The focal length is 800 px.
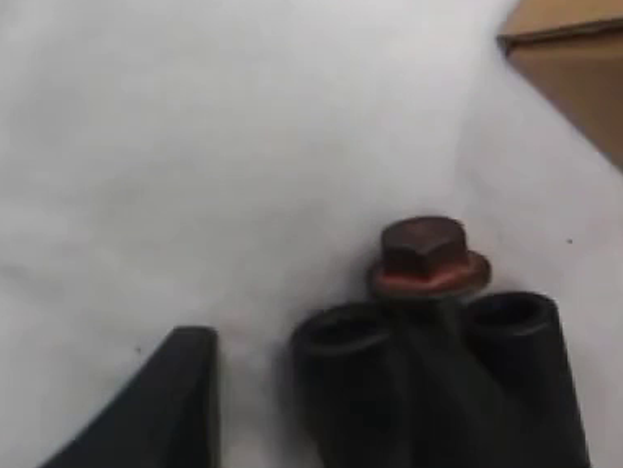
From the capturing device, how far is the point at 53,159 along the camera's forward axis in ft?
0.40

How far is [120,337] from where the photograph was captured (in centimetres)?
12.8

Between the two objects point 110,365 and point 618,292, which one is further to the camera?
point 618,292

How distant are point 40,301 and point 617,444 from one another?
4.69 inches

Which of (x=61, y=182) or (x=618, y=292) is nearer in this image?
(x=61, y=182)

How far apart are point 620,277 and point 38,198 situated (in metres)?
0.11

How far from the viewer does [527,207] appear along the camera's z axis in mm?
155

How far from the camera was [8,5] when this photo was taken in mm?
115

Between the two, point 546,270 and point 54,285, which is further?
point 546,270

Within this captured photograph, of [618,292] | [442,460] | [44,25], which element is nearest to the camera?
[442,460]

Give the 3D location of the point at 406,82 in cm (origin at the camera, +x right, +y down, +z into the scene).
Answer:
(1.7, -2.7, 14.2)

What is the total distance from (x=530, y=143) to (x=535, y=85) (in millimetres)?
11

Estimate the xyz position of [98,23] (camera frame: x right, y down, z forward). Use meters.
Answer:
(-0.032, -0.032, 0.120)

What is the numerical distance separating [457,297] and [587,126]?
47mm

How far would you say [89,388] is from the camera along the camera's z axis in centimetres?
12.8

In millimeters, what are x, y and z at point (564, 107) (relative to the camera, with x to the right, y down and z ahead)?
(48, -24, 151)

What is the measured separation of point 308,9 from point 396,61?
0.02m

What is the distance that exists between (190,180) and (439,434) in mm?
56

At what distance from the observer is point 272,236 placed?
13.6cm

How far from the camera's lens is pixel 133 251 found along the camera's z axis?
12.7 cm

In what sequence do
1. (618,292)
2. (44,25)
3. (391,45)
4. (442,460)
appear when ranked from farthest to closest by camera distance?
(618,292) → (391,45) → (44,25) → (442,460)

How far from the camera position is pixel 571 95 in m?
0.15

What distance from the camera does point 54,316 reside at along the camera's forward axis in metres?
0.12
